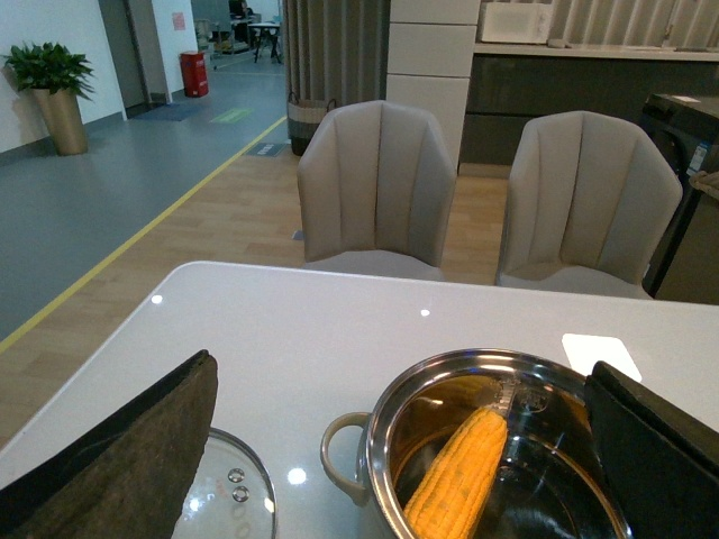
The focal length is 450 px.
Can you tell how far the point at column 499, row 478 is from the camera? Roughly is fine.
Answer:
44 cm
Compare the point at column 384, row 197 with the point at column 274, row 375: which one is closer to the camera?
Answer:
the point at column 274, row 375
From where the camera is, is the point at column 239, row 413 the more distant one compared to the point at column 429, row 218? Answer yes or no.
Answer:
no
